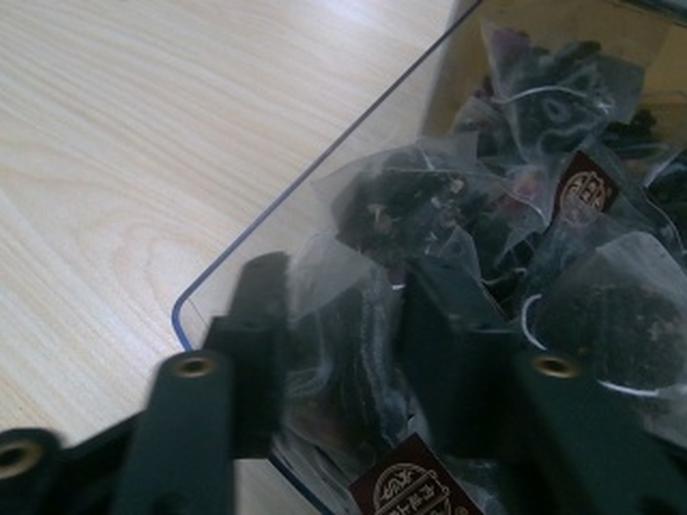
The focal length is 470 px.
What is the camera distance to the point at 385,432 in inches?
3.68

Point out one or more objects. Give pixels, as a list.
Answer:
- clear tray (278, 215)

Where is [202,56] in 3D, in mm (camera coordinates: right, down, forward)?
(-84, -119, 270)

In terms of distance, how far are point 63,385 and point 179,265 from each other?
0.191 feet

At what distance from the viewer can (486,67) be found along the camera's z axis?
15.3 cm

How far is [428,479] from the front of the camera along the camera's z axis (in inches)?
3.16

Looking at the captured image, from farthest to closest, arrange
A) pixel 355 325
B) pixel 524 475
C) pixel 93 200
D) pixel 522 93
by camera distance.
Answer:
1. pixel 93 200
2. pixel 522 93
3. pixel 355 325
4. pixel 524 475

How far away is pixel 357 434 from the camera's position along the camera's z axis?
0.327 ft

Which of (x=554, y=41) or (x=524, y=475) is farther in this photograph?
(x=554, y=41)

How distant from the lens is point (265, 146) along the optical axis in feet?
0.74

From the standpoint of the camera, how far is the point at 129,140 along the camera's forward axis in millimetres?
218

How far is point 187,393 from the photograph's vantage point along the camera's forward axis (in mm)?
59

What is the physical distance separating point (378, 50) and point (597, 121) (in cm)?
18.4

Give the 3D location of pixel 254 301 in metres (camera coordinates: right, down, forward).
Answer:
(-0.016, 0.008, 0.080)

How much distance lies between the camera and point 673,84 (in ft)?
0.47

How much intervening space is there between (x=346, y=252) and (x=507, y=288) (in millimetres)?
44

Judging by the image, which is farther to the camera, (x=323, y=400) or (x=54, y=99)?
(x=54, y=99)

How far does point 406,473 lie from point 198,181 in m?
0.16
